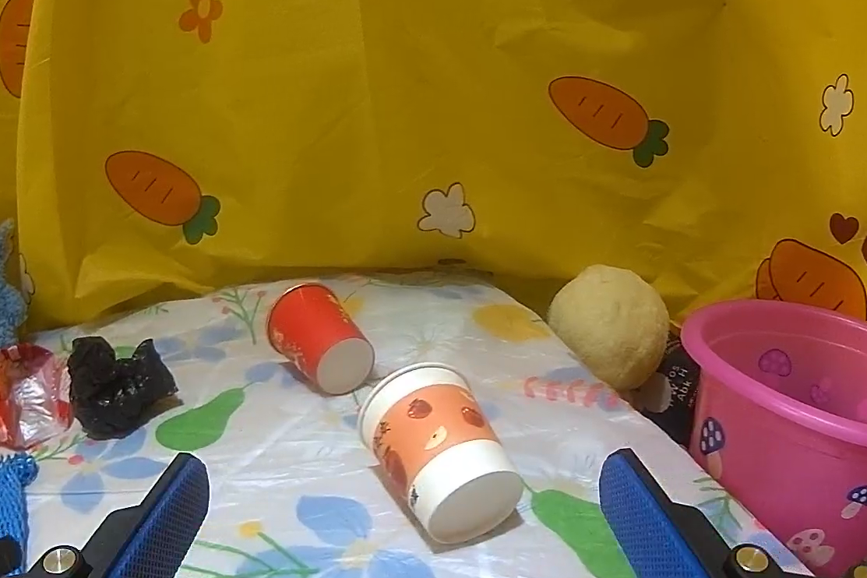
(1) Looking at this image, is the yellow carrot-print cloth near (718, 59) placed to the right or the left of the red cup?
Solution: right
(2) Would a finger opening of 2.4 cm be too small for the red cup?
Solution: yes
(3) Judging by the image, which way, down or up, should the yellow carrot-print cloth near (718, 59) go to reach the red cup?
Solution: down
